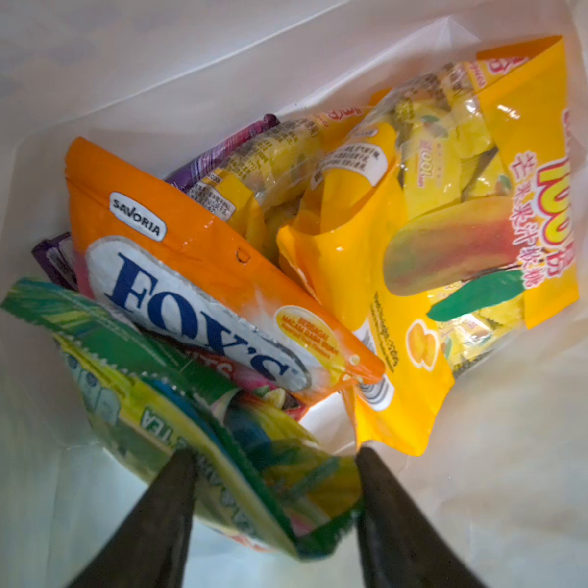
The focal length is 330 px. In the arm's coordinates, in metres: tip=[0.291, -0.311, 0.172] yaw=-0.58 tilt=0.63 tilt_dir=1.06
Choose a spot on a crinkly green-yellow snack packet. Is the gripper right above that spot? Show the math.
Crinkly green-yellow snack packet: at (176, 423)
Going straight down, the gripper lands at: (267, 469)
Offset right in the image: about -0.026 m
Offset up in the image: about 0.013 m
Image right, in the arm's axes = (cos(yaw), sin(yaw)) = (cos(-0.58), sin(-0.58)) = (0.836, -0.548)
Image up, in the arm's axes = (-sin(yaw), cos(yaw)) = (0.548, 0.836)
Move = offset right * image right + offset up * image up = -0.026 * (0.836, -0.548) + 0.013 * (0.548, 0.836) = (-0.015, 0.025) m
Goal = tip + move = (0.291, -0.311) + (-0.015, 0.025) = (0.276, -0.286) m
Length of the move = sqrt((-0.015)^2 + 0.025^2) = 0.029 m
Lined up (within 0.02 m)? 0.029 >= 0.02, so no
